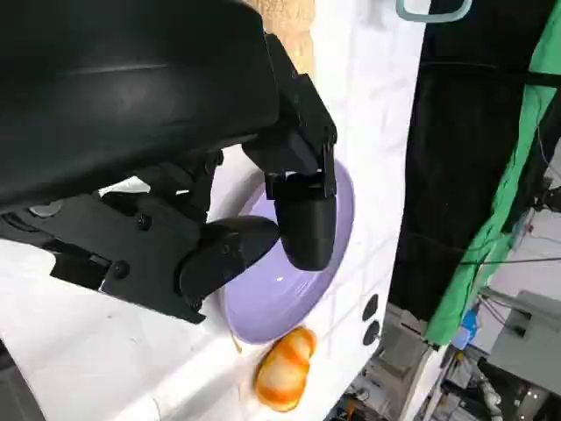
The spot at pixel <371, 203> or the plate at pixel <288, 288>: which one is farther away from the camera? Answer: the spot at pixel <371, 203>
What is the depth value of the spot at pixel <423, 261>? A rough figure will do. Answer: 0.94 meters
Can you tell if the spot at pixel <415, 51> is closer to the camera than the spot at pixel <280, 359>? Yes or no? Answer: no
Which one is closer to the lens, the spot at pixel <254, 293> or the spot at pixel <338, 348>, in this image? Answer: the spot at pixel <254, 293>
How far into the scene is the spot at pixel <541, 34>, counting from the camera? A rough figure will do. Answer: 0.69 meters
